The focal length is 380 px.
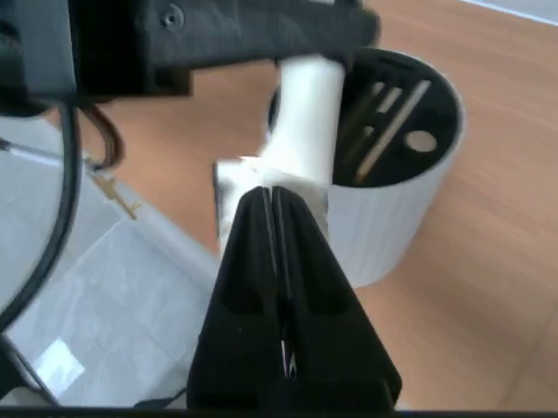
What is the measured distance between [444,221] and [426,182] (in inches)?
8.79

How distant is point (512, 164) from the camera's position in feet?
1.683

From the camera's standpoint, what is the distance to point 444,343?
406mm

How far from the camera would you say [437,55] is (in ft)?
2.086

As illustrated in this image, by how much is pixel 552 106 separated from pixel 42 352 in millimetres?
1574

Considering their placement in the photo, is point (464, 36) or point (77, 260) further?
point (77, 260)

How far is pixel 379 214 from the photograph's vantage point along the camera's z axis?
11.27 inches

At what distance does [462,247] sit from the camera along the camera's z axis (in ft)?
1.502

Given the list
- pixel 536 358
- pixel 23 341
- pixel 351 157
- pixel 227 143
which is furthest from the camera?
pixel 23 341

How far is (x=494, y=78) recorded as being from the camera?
0.595 metres

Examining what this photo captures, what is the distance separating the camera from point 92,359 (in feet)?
4.095

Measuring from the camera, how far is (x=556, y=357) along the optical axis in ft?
1.293

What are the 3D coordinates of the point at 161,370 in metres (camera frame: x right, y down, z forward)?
(-0.380, 0.522, 1.191)

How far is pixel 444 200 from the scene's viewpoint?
1.610 ft

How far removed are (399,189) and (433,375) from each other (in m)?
0.227

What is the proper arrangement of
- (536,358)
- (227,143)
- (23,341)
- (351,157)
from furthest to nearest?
(23,341) > (227,143) > (536,358) > (351,157)

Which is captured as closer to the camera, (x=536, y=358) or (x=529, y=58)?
(x=536, y=358)

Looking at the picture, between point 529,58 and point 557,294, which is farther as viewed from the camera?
point 529,58

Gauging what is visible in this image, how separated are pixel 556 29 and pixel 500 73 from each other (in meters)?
0.113

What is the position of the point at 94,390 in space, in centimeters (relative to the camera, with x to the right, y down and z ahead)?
(-60.8, 60.2, 119.9)

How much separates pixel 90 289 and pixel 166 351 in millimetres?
407

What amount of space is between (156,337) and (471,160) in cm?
110.1

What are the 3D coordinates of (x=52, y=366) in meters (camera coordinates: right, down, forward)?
(-0.794, 0.555, 1.262)
